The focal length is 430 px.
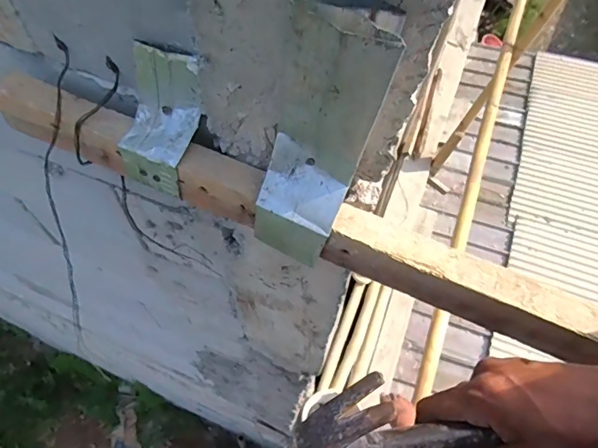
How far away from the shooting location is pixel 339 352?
209.6cm

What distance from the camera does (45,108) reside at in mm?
403

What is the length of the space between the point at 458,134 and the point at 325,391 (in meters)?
1.729

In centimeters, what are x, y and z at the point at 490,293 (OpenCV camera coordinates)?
(15.7, 5.7, 35.3)

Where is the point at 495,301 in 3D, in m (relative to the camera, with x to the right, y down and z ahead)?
(0.161, 0.063, 0.354)

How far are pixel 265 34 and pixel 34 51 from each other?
0.904ft

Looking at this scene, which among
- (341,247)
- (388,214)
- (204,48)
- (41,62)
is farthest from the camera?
(388,214)

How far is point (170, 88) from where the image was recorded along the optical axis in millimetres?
374

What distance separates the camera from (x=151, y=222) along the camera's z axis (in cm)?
63.8

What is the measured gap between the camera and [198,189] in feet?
1.302

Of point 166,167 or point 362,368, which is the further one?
point 362,368

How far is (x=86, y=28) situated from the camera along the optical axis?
0.367 m

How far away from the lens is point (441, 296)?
14.83 inches

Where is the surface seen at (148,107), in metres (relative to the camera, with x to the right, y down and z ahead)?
(-0.136, -0.106, 0.392)

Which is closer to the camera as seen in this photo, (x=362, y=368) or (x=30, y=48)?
(x=30, y=48)

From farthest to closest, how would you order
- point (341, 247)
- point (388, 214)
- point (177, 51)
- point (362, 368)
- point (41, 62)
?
1. point (388, 214)
2. point (362, 368)
3. point (41, 62)
4. point (341, 247)
5. point (177, 51)

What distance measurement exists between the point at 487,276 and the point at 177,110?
1.005ft

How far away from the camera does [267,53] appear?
0.969 feet

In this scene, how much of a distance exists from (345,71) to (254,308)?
526mm

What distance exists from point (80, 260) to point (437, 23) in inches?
38.98

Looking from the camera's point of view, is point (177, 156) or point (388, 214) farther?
point (388, 214)

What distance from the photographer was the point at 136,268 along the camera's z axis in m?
0.868

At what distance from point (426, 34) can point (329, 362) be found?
1.982 m
